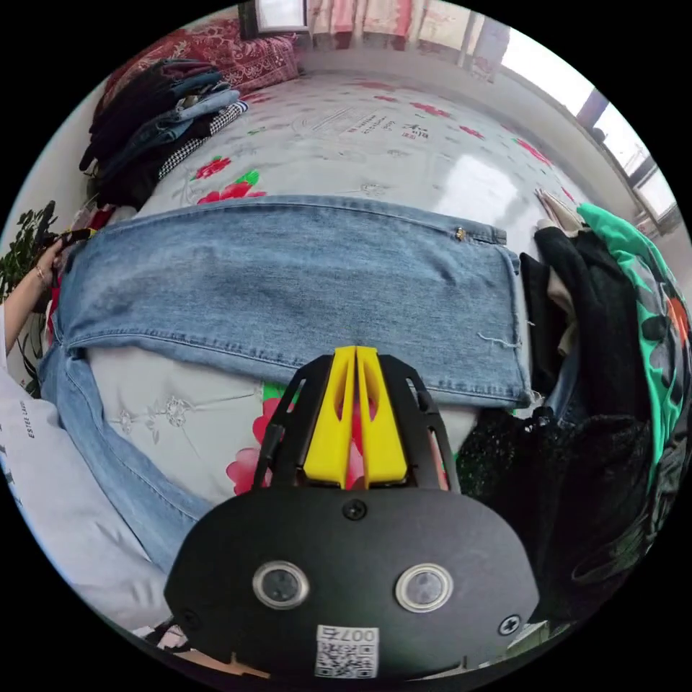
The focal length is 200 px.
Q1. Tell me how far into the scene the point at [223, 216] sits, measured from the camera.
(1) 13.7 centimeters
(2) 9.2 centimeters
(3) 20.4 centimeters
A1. (3)

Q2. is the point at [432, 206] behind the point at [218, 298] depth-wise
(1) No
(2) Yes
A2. (2)

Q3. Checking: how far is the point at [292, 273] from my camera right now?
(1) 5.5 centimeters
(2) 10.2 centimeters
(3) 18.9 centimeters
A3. (3)

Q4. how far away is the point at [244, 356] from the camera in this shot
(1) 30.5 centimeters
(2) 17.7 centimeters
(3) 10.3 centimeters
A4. (2)

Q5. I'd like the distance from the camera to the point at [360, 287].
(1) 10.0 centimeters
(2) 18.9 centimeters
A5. (2)

